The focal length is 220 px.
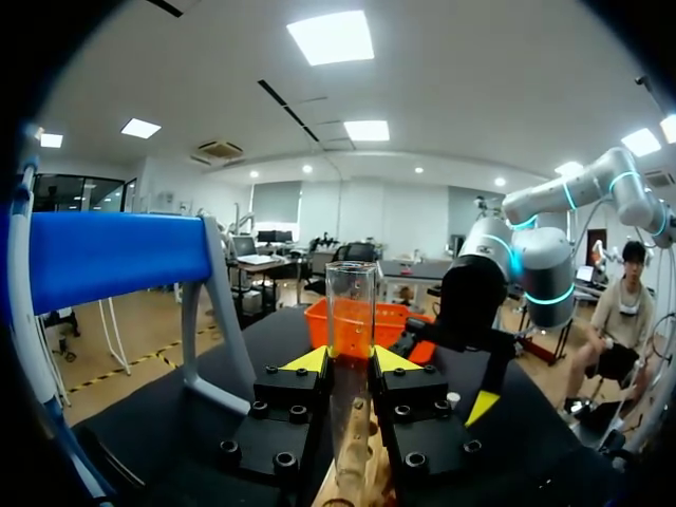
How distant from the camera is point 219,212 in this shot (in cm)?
481.6

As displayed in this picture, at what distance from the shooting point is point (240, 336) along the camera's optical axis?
9.23 inches

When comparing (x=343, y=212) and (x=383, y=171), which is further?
(x=343, y=212)

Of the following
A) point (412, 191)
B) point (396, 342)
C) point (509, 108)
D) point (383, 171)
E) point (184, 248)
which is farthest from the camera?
point (412, 191)

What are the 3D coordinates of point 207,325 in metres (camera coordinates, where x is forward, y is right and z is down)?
(2.068, -1.572, 0.680)

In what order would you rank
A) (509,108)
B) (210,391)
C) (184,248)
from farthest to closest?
(509,108), (210,391), (184,248)

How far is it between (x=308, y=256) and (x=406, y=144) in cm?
239.3

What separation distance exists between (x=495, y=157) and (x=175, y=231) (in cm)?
423.6

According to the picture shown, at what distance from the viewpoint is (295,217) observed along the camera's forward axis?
218.21 inches

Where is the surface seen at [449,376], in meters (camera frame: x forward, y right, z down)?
(0.378, 0.200, 0.224)

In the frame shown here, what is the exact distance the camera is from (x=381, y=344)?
438 mm

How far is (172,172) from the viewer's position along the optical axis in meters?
3.281

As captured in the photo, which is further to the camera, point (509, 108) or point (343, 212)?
point (343, 212)

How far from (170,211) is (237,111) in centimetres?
262.0

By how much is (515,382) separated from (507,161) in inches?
160.46

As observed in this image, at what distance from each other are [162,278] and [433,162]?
13.828 feet

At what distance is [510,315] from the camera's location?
299.8 centimetres

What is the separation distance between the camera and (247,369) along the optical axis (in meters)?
0.231

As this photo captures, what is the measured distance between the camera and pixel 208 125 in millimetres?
2284

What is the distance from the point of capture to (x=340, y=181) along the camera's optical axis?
205.98 inches

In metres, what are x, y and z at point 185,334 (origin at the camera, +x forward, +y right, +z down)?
(0.245, -0.233, 0.099)

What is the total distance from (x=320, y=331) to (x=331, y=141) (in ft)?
11.629
